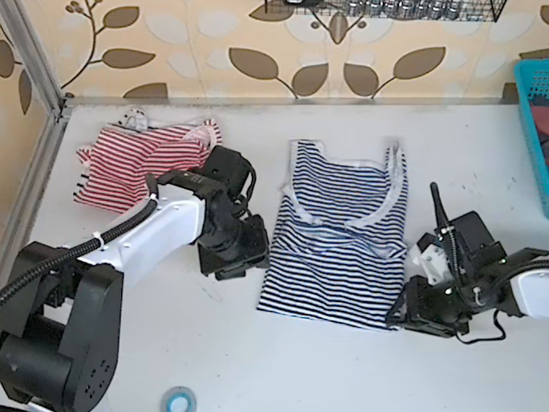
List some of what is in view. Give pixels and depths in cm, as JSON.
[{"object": "blue tape roll", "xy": [178, 405], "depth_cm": 85.1}]
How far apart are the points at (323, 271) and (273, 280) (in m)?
0.084
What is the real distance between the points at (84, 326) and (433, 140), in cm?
86.9
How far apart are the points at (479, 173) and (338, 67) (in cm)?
34.8
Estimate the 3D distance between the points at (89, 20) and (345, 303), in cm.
70.3
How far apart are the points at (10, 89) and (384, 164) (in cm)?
72.6
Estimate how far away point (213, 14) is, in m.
1.097
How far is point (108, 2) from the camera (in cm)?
108.4
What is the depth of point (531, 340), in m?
0.917
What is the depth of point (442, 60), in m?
1.189
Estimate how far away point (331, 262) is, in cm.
97.5
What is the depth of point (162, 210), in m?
0.616
